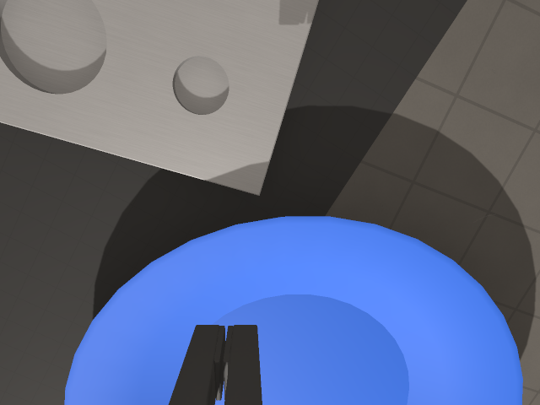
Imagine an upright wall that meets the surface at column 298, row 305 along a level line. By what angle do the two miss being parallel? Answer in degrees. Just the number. 90
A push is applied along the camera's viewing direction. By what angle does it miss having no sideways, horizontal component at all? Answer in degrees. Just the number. 16
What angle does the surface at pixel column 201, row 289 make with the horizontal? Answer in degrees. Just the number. 28
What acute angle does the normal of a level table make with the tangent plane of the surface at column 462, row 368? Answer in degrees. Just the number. 62
